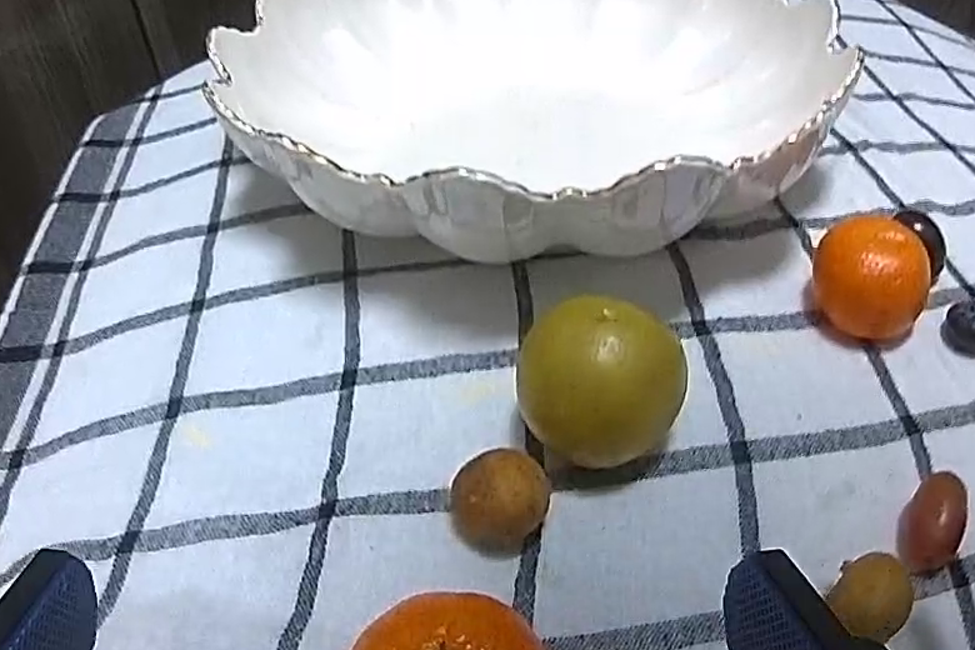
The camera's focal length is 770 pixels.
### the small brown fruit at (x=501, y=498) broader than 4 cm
No.

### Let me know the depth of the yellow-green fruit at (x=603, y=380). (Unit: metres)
Estimated at 0.190 m.

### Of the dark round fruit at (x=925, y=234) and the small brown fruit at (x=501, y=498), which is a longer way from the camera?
Probably the dark round fruit.

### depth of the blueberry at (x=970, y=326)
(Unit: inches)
Estimated at 8.4 in.

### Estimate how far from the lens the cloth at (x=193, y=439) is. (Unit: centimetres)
Somewhere near 24.3 cm.

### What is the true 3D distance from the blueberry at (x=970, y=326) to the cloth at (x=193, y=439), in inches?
Roughly 10.6 in in a straight line.

